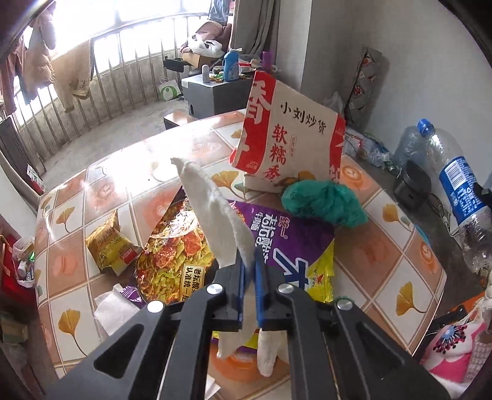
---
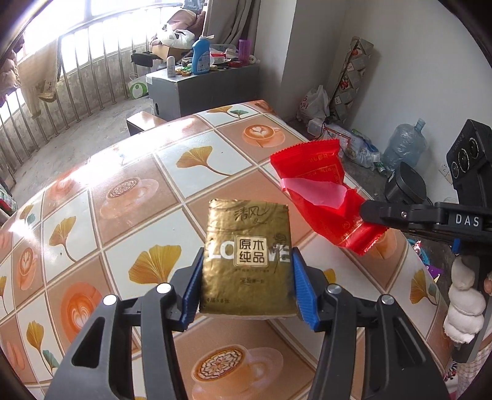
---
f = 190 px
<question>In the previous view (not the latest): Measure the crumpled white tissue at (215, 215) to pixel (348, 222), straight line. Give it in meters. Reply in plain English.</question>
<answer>As the crow flies, the crumpled white tissue at (215, 215) to pixel (348, 222) is 0.173 m.</answer>
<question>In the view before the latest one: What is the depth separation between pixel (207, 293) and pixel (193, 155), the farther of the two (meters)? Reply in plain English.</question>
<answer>Measured from the camera, pixel (193, 155) sits behind pixel (207, 293) by 0.251 m.</answer>
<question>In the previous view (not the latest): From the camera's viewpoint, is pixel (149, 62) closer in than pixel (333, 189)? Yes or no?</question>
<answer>No.</answer>
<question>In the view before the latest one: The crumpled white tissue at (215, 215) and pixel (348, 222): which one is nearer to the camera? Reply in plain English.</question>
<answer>Between the crumpled white tissue at (215, 215) and pixel (348, 222), the lens is nearest to the crumpled white tissue at (215, 215).</answer>
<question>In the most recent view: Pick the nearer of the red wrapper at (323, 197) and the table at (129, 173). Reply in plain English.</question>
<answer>Between the red wrapper at (323, 197) and the table at (129, 173), the lens is nearest to the red wrapper.</answer>
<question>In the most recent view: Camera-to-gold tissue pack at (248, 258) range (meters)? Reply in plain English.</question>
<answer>The camera sees the gold tissue pack at (248, 258) at a depth of 0.099 m.</answer>
